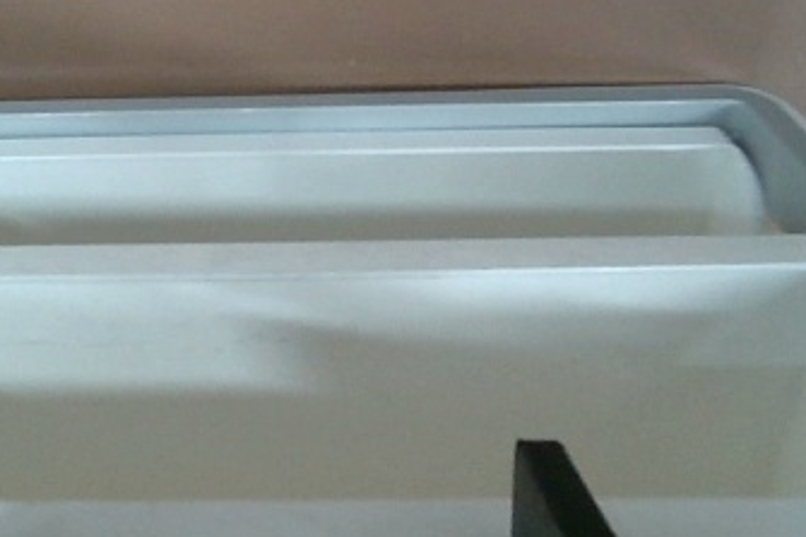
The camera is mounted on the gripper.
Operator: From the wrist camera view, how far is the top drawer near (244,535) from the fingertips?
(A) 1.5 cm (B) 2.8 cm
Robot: A
